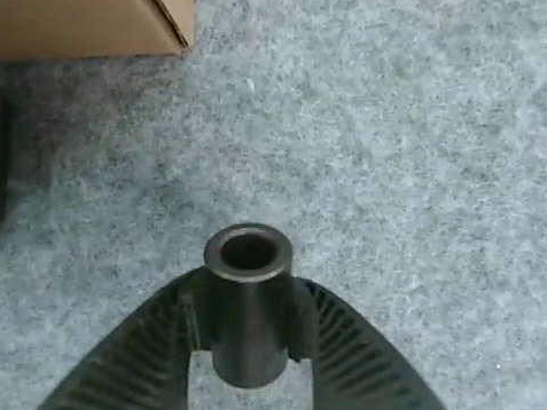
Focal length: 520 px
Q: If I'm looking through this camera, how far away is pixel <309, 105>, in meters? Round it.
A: About 0.15 m from the camera.
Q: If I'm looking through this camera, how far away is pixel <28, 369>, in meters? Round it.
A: About 0.16 m from the camera.
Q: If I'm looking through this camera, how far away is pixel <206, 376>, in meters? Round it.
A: About 0.15 m from the camera.
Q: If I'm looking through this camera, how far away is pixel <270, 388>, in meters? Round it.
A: About 0.15 m from the camera.
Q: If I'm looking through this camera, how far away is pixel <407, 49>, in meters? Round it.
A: About 0.15 m from the camera.
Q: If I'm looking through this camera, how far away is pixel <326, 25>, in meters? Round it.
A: About 0.15 m from the camera.
